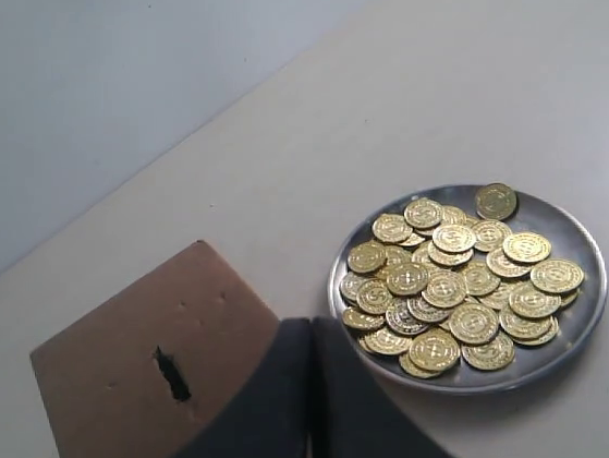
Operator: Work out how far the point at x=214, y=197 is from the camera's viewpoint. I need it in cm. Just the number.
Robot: 60.8
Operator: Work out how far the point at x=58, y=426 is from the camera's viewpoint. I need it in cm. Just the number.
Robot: 30.3
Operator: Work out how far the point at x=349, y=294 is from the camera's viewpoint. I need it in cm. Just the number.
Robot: 43.3
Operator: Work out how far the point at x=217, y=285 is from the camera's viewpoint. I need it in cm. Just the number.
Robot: 34.6
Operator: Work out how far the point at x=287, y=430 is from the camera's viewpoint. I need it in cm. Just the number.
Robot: 7.4
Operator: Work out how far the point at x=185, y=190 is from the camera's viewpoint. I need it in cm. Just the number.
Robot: 63.6
